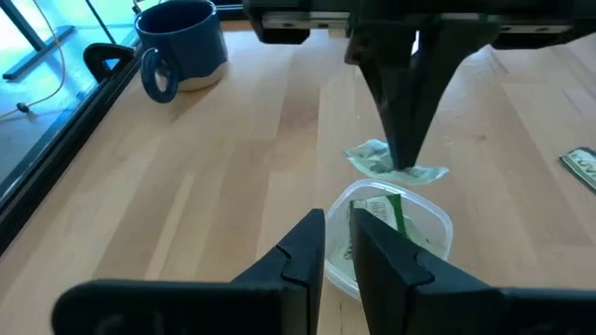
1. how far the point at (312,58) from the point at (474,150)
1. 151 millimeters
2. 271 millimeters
2.
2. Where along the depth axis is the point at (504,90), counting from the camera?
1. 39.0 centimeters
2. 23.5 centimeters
1.
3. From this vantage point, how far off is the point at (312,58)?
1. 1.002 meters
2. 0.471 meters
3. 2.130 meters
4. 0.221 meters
2.
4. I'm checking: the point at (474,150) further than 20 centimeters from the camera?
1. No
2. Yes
2.
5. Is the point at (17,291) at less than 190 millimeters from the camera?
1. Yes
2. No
2.
